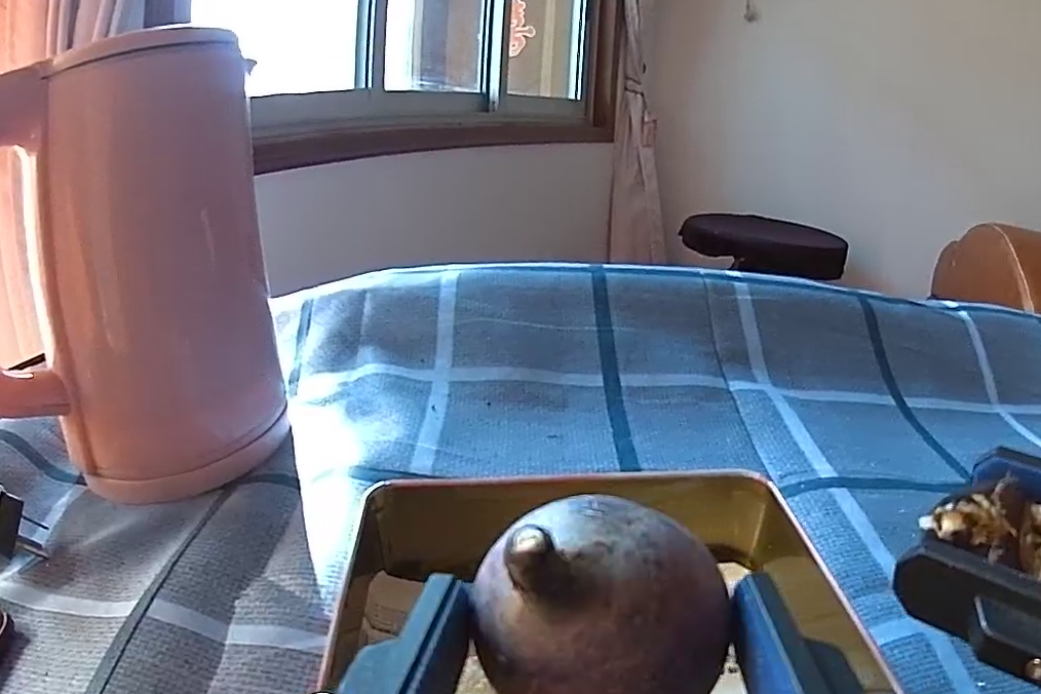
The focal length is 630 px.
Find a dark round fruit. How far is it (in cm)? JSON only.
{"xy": [603, 613], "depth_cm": 10.0}
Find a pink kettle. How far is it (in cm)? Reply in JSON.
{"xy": [163, 381], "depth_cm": 25.0}
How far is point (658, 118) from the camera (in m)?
2.44
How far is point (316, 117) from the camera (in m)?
1.11
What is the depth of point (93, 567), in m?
0.21
